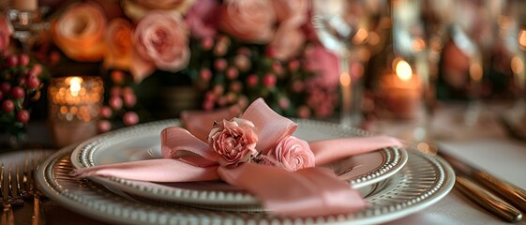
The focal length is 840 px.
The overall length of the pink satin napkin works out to twenty-three centimetres.
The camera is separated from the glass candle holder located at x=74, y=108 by seventy-nine centimetres.
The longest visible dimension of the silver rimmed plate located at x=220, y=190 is twenty-five centimetres.
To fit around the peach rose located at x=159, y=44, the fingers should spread six centimetres.
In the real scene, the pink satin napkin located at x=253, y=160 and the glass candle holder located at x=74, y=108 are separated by twenty-six centimetres, point to point.
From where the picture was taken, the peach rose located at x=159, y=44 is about eighty-two centimetres away.
